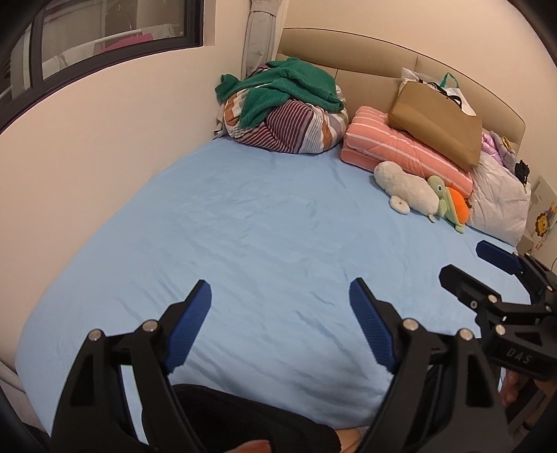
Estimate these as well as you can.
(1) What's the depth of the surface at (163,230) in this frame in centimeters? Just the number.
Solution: 54.8
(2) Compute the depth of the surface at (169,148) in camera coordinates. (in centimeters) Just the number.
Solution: 76.4
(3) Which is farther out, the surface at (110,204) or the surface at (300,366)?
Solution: surface at (110,204)
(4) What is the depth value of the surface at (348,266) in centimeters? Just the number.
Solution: 50.5
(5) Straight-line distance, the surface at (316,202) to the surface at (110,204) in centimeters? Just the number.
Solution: 72.6
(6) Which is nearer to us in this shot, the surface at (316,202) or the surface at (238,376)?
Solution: surface at (238,376)
